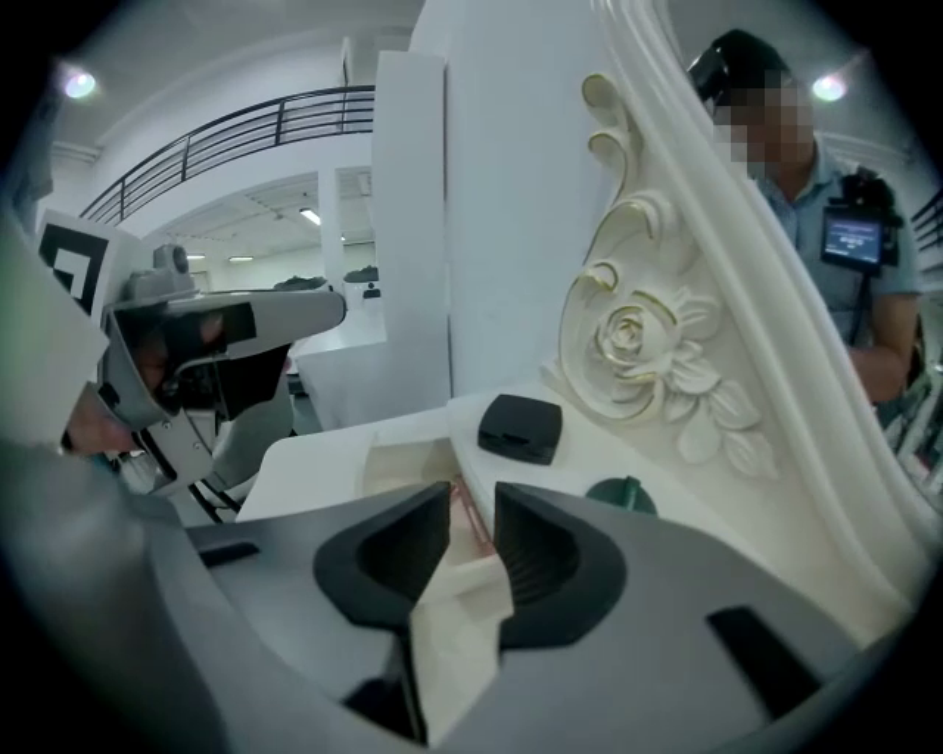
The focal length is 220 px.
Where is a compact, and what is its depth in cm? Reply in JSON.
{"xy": [520, 426], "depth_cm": 16.8}
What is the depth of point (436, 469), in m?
0.23
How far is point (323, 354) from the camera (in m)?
0.70
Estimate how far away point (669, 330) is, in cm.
11.3
